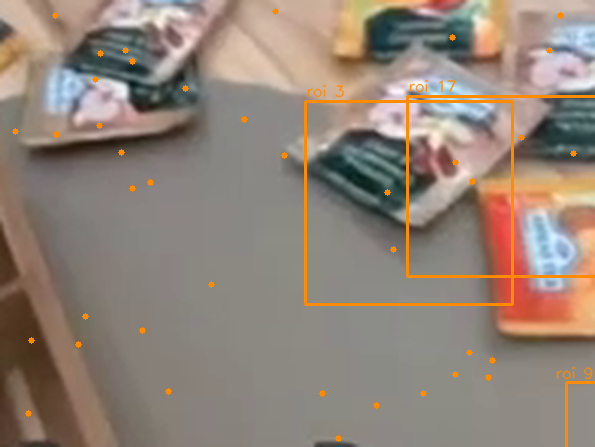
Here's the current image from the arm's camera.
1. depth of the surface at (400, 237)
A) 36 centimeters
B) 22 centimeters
A
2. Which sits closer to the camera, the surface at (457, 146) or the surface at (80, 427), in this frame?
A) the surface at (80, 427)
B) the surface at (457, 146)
A
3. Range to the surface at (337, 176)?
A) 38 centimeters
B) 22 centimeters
A
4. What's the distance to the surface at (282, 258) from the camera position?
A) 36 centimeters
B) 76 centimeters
A
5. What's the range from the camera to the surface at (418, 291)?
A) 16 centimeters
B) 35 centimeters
B
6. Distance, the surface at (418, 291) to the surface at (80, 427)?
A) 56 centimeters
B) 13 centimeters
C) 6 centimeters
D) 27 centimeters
B
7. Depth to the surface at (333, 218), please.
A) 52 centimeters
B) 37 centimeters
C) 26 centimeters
B
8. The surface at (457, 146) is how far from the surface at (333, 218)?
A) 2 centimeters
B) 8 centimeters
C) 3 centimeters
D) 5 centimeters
D
